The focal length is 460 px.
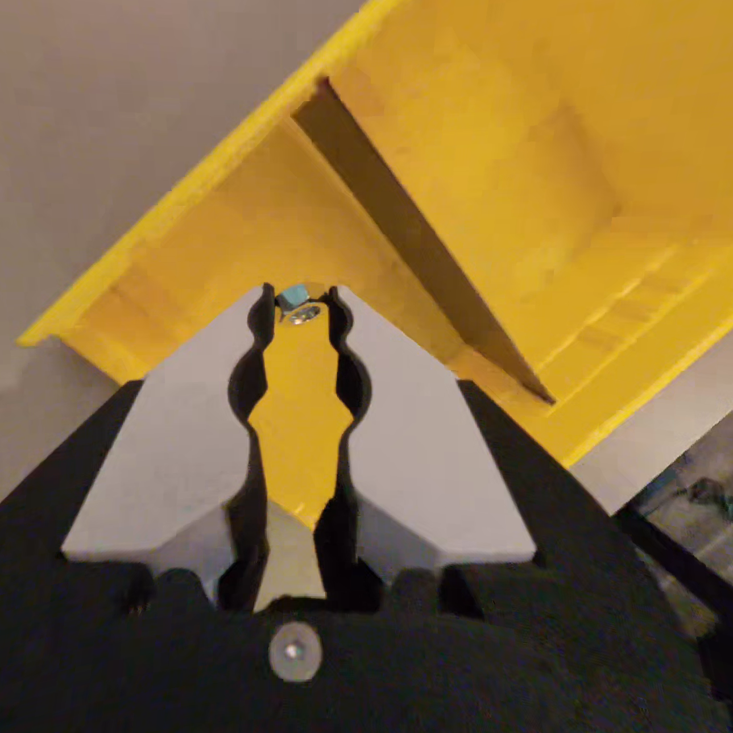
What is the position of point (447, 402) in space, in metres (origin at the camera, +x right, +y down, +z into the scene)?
(0.015, 0.006, 0.093)

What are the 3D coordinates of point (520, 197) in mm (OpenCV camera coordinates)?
(90, -105, 288)

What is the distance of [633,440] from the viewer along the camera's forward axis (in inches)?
16.30

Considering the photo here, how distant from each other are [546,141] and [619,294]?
0.323ft

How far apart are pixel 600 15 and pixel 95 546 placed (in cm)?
28.9

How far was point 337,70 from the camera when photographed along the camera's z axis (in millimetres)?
222

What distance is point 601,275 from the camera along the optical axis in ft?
0.964

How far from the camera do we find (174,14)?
0.190 m

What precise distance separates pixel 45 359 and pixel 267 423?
13.3 cm

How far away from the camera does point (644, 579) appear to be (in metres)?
0.069

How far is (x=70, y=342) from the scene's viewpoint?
0.182m

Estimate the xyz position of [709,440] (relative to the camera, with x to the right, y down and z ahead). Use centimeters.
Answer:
(106.6, 21.9, 165.9)

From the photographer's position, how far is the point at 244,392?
9.7cm

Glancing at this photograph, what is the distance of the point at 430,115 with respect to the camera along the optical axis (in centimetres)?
24.9

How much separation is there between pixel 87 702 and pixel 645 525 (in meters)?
1.720

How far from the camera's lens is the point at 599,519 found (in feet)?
0.248

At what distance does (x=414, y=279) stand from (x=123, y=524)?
0.244 metres
